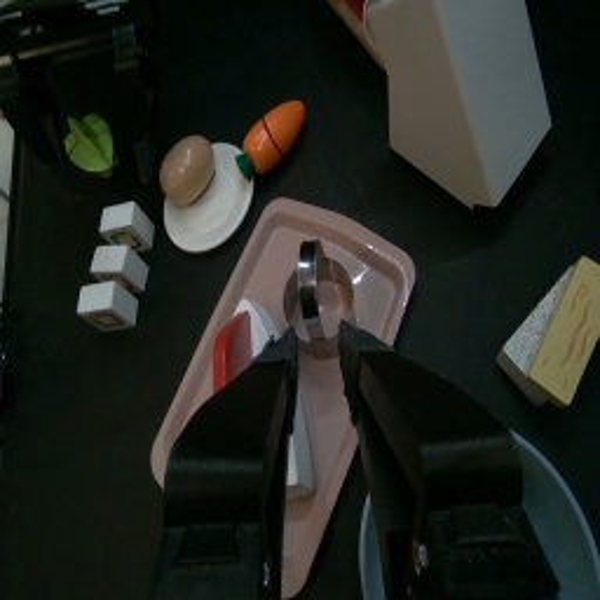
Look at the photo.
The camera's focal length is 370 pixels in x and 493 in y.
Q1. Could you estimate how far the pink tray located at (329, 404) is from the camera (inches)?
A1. 11.7

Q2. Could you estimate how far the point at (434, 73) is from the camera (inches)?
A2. 10.6

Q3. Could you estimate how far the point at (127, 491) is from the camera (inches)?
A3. 13.0

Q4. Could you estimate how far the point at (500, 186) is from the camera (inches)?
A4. 11.7

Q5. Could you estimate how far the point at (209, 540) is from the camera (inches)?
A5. 2.7

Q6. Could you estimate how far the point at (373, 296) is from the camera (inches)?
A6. 12.6

